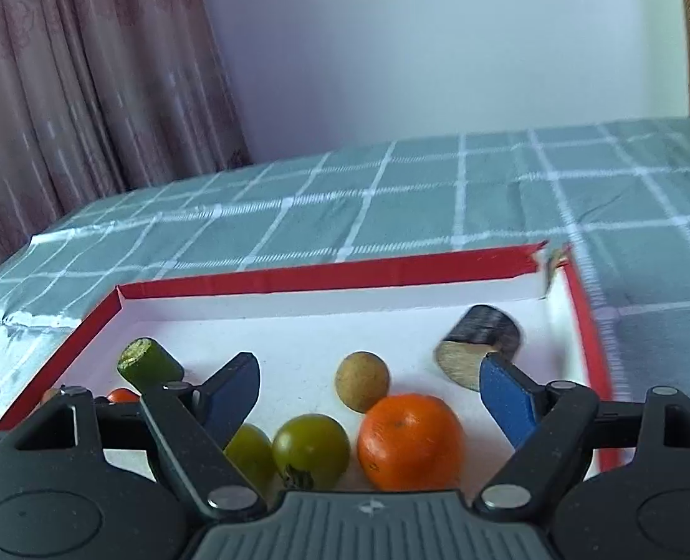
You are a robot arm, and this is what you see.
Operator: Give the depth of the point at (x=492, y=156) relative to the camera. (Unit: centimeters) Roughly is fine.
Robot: That's 48 centimeters.
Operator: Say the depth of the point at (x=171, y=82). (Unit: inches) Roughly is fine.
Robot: Depth: 46 inches.
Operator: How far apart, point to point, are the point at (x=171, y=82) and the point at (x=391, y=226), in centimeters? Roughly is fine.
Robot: 106 centimeters
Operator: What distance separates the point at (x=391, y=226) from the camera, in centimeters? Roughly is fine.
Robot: Estimated at 39 centimeters.
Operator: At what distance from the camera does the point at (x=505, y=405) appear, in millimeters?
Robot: It's 111 millimeters away.
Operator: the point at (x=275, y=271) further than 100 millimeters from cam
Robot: Yes.
